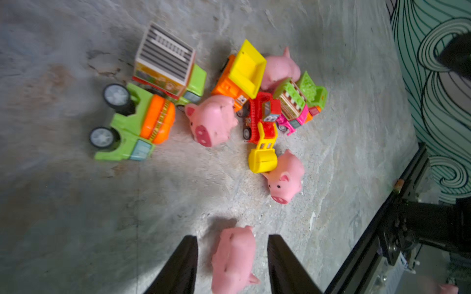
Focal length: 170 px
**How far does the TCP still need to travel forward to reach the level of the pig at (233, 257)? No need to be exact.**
about 12 millimeters

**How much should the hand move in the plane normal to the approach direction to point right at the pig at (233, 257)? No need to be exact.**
1 millimeter to the right / 33 millimeters down

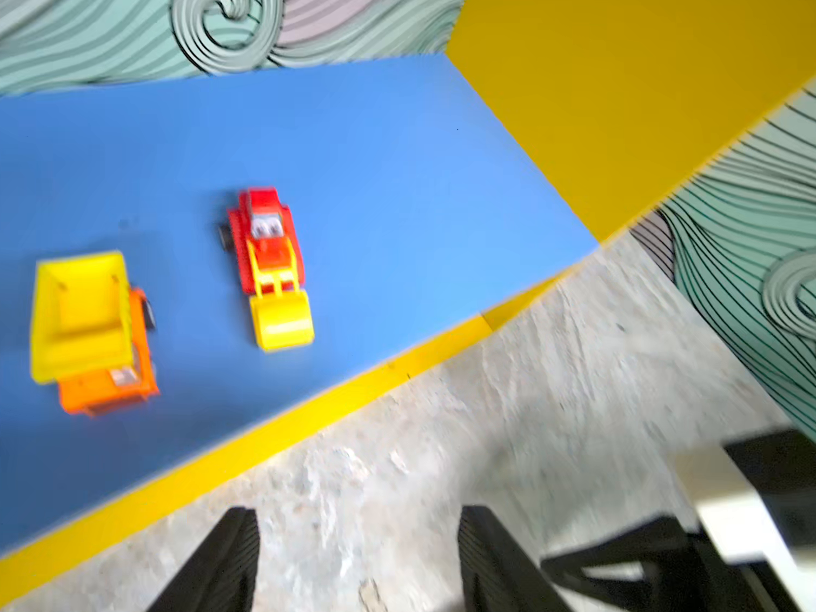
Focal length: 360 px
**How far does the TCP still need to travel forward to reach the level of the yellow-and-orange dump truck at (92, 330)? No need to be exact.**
about 45 millimeters

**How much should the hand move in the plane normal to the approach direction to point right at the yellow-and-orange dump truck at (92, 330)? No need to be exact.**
89 millimeters to the left / 30 millimeters up

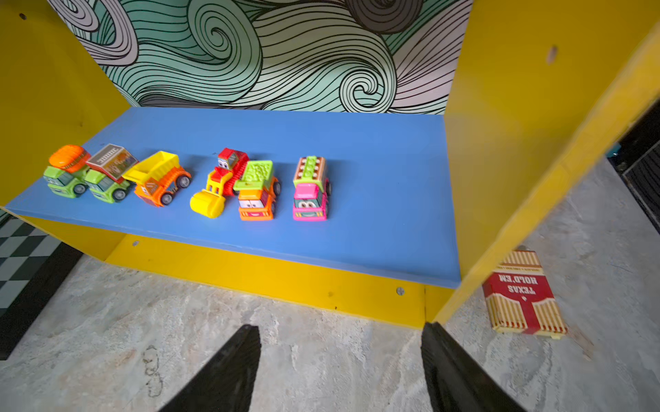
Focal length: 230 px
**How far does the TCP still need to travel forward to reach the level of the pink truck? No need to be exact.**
about 114 millimeters

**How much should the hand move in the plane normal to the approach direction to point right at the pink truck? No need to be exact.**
22 millimeters to the left / 8 millimeters up

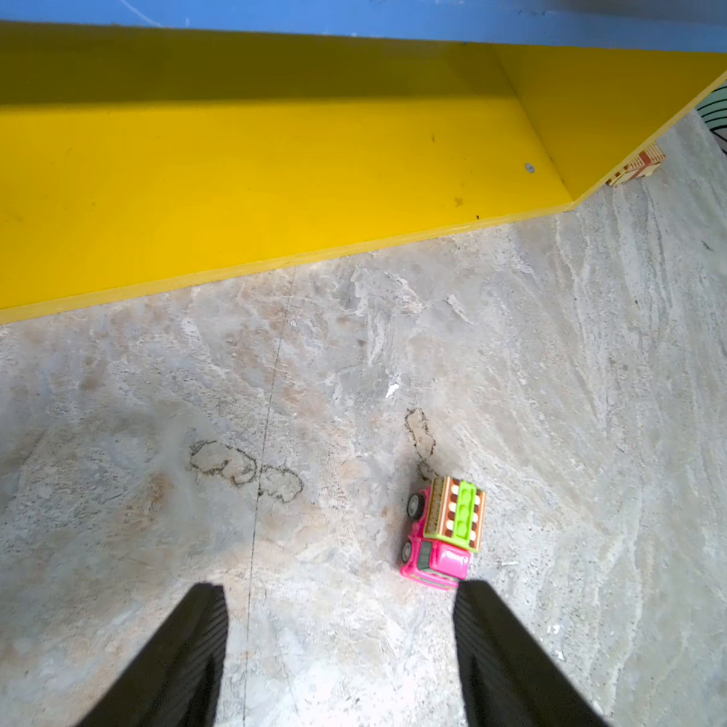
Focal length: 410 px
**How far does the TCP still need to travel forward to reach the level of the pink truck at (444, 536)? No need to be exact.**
about 78 millimeters

